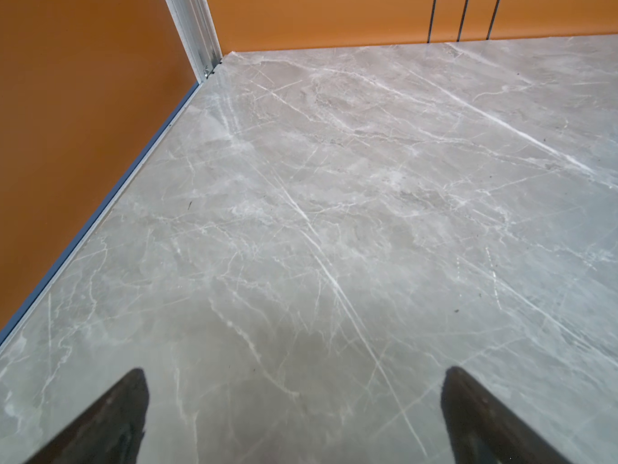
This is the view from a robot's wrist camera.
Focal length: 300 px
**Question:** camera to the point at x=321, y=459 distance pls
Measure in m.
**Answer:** 0.155 meters.

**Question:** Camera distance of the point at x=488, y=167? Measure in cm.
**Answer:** The depth is 25.2 centimeters.

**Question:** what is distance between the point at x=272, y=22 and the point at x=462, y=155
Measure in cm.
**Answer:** 34.8 centimeters

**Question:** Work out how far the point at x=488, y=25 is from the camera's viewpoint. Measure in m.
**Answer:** Its depth is about 0.390 meters.

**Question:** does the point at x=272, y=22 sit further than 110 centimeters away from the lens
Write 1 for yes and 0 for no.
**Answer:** 0

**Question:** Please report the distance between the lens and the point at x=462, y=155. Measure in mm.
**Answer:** The camera is 264 millimeters from the point at x=462, y=155.

